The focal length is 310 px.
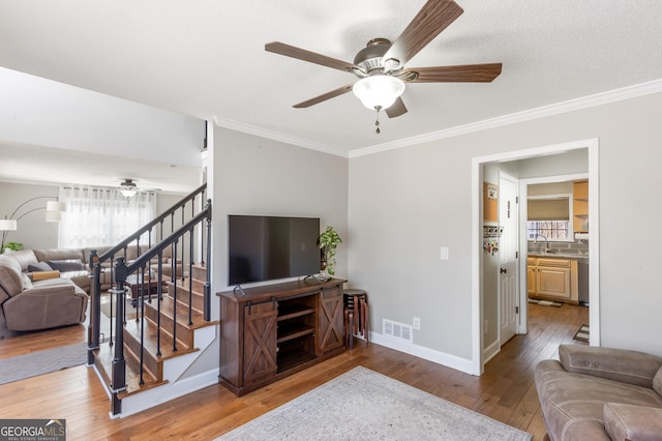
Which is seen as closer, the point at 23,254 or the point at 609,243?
the point at 609,243

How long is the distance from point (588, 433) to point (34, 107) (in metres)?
5.94

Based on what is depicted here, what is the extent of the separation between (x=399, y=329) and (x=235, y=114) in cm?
294

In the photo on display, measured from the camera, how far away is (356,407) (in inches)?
99.0

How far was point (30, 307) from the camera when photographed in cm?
409

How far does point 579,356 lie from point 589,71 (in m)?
1.89

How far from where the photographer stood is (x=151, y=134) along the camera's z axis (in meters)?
4.70

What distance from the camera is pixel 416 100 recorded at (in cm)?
253

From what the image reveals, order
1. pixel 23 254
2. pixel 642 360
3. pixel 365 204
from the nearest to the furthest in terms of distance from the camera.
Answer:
1. pixel 642 360
2. pixel 365 204
3. pixel 23 254

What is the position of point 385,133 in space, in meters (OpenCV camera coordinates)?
(0.59, -0.95, 3.40)

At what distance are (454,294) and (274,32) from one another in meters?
2.86

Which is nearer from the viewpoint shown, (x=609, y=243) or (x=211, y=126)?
(x=609, y=243)

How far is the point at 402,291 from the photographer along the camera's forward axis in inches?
145

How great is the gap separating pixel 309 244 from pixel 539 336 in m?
3.30

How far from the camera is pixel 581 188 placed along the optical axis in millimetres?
5867

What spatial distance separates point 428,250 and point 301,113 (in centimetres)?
197

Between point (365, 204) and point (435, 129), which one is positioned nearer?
point (435, 129)

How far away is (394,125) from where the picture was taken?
3.15m

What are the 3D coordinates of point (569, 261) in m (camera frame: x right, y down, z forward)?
(4.40, 0.75, 5.77)

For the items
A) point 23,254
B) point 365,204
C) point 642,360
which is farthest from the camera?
point 23,254

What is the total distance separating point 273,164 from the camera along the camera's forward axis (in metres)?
3.42

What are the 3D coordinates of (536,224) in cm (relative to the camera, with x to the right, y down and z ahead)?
(443, 8, 676)

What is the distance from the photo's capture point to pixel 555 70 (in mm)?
2043
